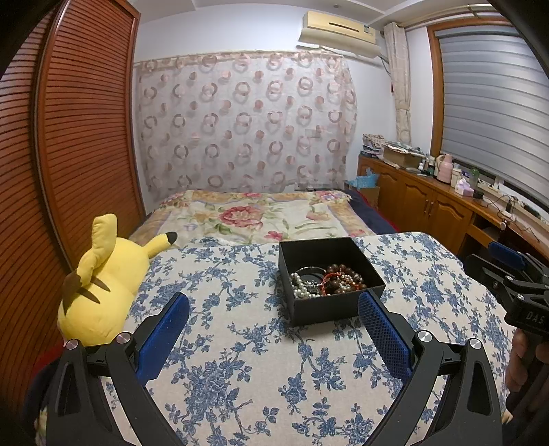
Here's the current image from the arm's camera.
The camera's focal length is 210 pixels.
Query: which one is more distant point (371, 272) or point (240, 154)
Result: Point (240, 154)
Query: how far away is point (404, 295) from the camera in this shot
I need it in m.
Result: 0.30 meters
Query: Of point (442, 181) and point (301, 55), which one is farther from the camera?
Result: Point (301, 55)
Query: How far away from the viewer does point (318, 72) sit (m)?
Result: 1.66 meters
